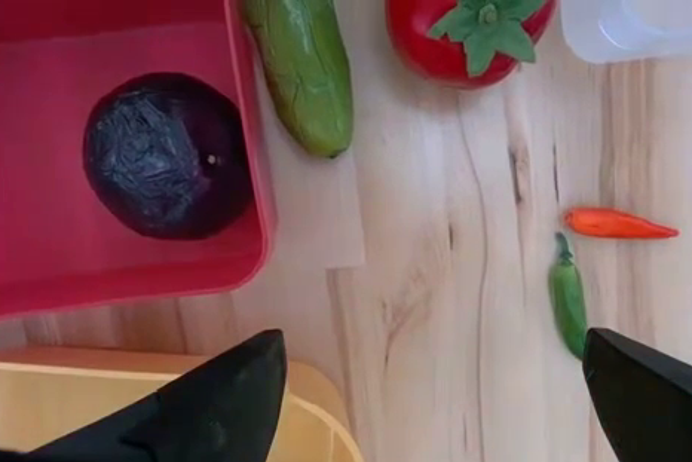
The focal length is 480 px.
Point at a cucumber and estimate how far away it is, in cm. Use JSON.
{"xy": [293, 24], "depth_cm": 19.0}
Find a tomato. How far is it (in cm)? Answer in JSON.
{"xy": [435, 57], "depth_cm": 18.6}
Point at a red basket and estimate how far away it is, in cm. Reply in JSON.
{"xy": [20, 244], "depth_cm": 23.3}
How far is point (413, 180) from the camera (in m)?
0.241
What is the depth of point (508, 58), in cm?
18.6
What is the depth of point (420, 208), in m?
0.243
